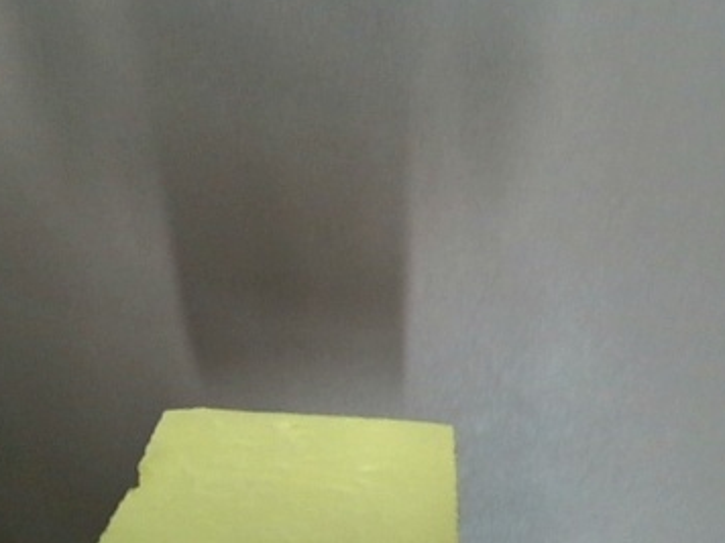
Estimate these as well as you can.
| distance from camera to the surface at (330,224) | 23.7 cm |
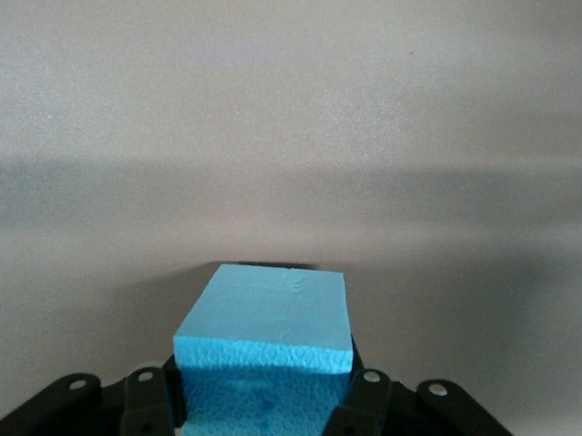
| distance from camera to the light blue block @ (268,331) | 11.7 cm |
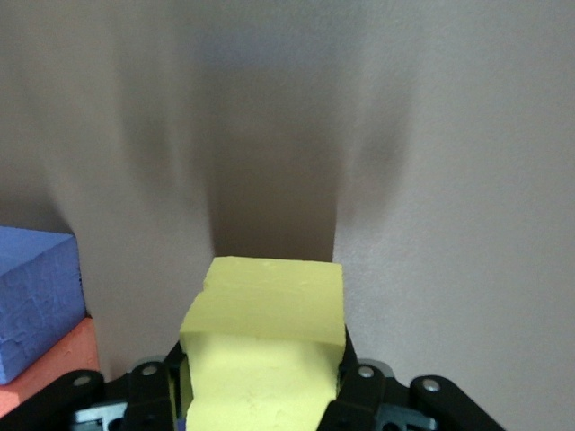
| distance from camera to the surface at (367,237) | 19.1 cm |
